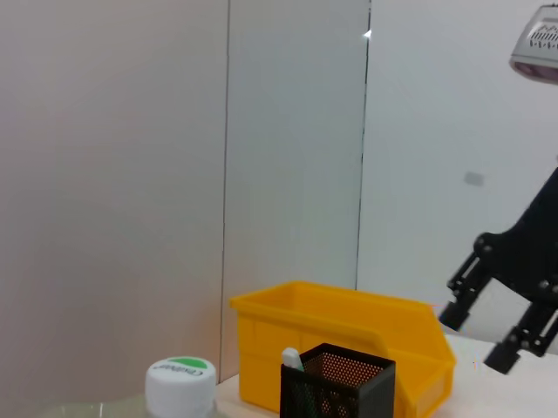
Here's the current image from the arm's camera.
[INFO] depth order pixel <137, 97> vs pixel <37, 98> - farther: pixel <137, 97>
[INFO] depth order pixel <554, 351> vs pixel <220, 251> - farther: pixel <554, 351>
[INFO] depth order pixel <384, 305> vs pixel <113, 271> - farther: pixel <384, 305>
[INFO] line length pixel <220, 251> to pixel <218, 187> (cm): 7.8
[INFO] depth of pixel <218, 187> (cm): 62.7
[INFO] Euclidean pixel <113, 271>–pixel <137, 97> (cm): 16.8
